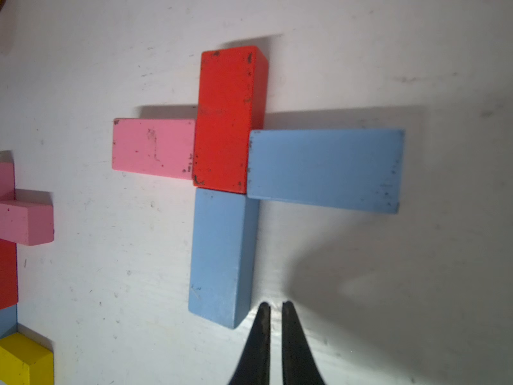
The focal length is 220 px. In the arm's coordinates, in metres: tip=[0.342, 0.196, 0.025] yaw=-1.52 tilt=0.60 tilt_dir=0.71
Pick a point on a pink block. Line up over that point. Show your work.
Pink block: pixel (152, 148)
Where the gripper would land: (287, 299)
Offset right in the picture: about -0.070 m
Offset up in the picture: about 0.071 m
Picture right, in the arm's axes = (cos(yaw), sin(yaw)) = (cos(-1.52), sin(-1.52)) = (0.051, -0.999)
Picture up, in the arm's axes = (-sin(yaw), cos(yaw)) = (0.999, 0.051)
Move = offset right * picture right + offset up * picture up = -0.070 * (0.051, -0.999) + 0.071 * (0.999, 0.051) = (0.067, 0.074) m
Target = tip + move = (0.342, 0.196) + (0.067, 0.074) = (0.409, 0.270) m
Length of the move = sqrt(0.067^2 + 0.074^2) = 0.100 m
Lined up before moving (within 0.02 m)? 0.100 >= 0.02, so no
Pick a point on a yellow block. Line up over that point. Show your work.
Yellow block: pixel (22, 360)
Where the gripper would land: (287, 299)
Offset right in the picture: about -0.220 m
Offset up in the picture: about -0.079 m
Picture right, in the arm's axes = (cos(yaw), sin(yaw)) = (cos(-1.52), sin(-1.52)) = (0.051, -0.999)
Picture up, in the arm's axes = (-sin(yaw), cos(yaw)) = (0.999, 0.051)
Move = offset right * picture right + offset up * picture up = -0.220 * (0.051, -0.999) + (-0.079) * (0.999, 0.051) = (-0.090, 0.216) m
Target = tip + move = (0.342, 0.196) + (-0.090, 0.216) = (0.252, 0.412) m
Length of the move = sqrt((-0.090)^2 + 0.216^2) = 0.234 m
Lined up before moving (within 0.02 m)? 0.234 >= 0.02, so no
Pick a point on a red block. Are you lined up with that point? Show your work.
Red block: pixel (226, 117)
Where the gripper would land: (287, 299)
Offset right in the picture: about -0.023 m
Offset up in the picture: about 0.081 m
Picture right, in the arm's axes = (cos(yaw), sin(yaw)) = (cos(-1.52), sin(-1.52)) = (0.051, -0.999)
Picture up, in the arm's axes = (-sin(yaw), cos(yaw)) = (0.999, 0.051)
Move = offset right * picture right + offset up * picture up = -0.023 * (0.051, -0.999) + 0.081 * (0.999, 0.051) = (0.080, 0.027) m
Target = tip + move = (0.342, 0.196) + (0.080, 0.027) = (0.422, 0.223) m
Length of the move = sqrt(0.080^2 + 0.027^2) = 0.084 m
Lined up (within 0.02 m)? 0.084 >= 0.02, so no
